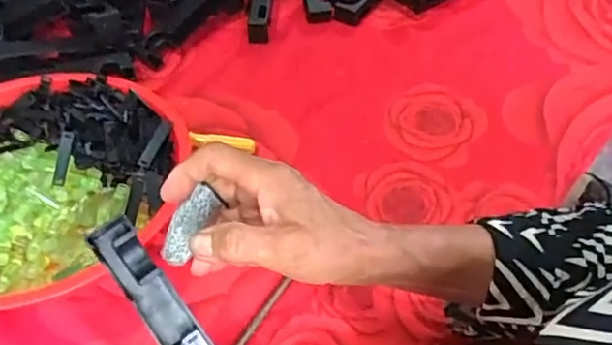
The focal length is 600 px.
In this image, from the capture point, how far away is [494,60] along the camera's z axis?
0.70 m

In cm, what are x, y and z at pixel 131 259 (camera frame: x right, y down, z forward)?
(-9.6, 4.7, 33.0)

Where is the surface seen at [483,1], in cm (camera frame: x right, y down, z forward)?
(22.9, -22.0, 77.6)

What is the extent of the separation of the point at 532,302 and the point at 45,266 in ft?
1.21

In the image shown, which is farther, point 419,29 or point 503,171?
point 419,29

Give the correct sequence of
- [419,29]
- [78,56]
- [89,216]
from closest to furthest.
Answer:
[89,216]
[78,56]
[419,29]

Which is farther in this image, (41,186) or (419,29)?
(419,29)

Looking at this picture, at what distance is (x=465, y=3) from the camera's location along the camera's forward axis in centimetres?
77.0

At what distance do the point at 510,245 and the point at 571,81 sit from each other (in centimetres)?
37.7

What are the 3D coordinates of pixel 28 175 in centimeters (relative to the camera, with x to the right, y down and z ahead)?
(-23.6, 0.3, 51.4)

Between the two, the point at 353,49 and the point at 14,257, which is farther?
the point at 353,49

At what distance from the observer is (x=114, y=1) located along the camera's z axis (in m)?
0.72

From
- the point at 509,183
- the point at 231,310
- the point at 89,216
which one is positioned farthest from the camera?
the point at 509,183

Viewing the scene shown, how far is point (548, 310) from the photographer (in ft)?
1.30

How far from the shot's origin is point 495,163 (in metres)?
0.60

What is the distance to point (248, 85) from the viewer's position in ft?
2.21

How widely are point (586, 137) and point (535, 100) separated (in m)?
0.07

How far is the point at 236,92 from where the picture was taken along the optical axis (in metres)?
0.67

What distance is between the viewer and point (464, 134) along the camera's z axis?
0.63 metres

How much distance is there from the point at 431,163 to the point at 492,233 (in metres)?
0.22

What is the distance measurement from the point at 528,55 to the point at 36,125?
53.6cm

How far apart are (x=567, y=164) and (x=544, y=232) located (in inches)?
9.68

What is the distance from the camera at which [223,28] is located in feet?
2.44
